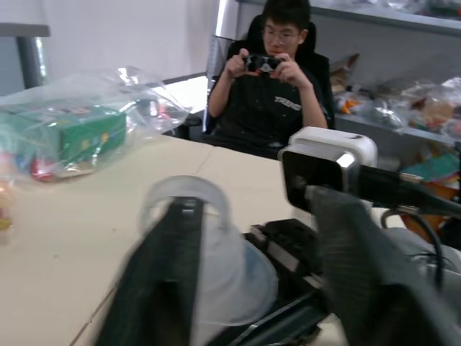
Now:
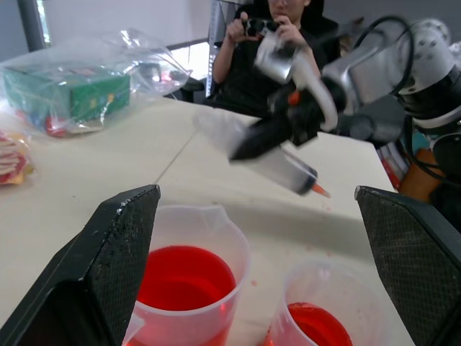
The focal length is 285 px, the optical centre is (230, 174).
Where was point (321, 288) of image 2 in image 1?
out of view
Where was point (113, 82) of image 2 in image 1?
[108, 121]
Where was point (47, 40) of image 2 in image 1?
[43, 77]
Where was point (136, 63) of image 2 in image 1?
[134, 101]
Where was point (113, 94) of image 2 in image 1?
[107, 133]
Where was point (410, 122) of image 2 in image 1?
moved
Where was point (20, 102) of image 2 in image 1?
[5, 144]
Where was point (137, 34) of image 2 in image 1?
[136, 72]
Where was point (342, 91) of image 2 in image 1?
moved
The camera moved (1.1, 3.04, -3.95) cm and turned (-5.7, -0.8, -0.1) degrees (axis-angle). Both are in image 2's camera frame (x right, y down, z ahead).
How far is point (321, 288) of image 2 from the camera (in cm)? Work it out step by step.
In image 1: out of view, so can't triangulate
Depth: about 23.5 cm
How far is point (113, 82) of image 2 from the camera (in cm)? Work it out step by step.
In image 1: (108, 121)
Lens distortion: small
Without the rotation = (108, 121) rotated by (5.7, 0.8, 0.1) degrees = (110, 91)
Shift in y = 91 - 82 = 9 px, too small to triangulate
Depth: about 53.1 cm
